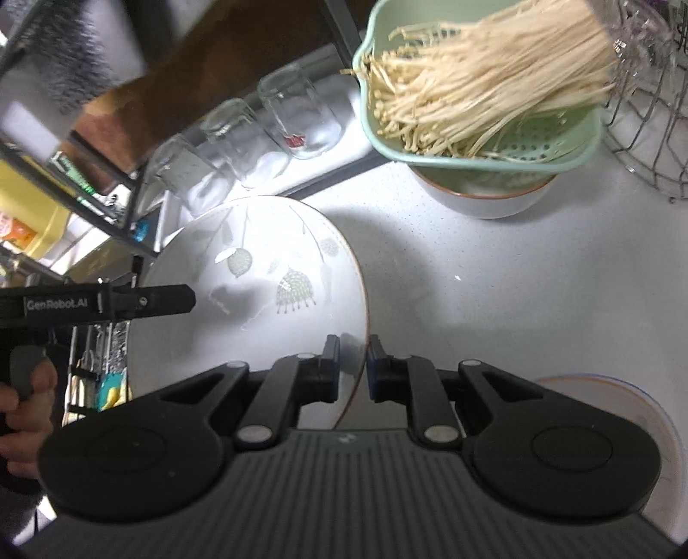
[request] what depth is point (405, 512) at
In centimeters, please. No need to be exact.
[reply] About 4 cm
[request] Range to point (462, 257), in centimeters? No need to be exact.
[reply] About 22 cm
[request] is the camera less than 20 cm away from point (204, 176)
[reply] No
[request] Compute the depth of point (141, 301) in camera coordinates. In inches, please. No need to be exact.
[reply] About 6 in
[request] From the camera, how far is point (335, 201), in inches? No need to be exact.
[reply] About 11 in
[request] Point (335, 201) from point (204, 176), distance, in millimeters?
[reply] About 165 mm
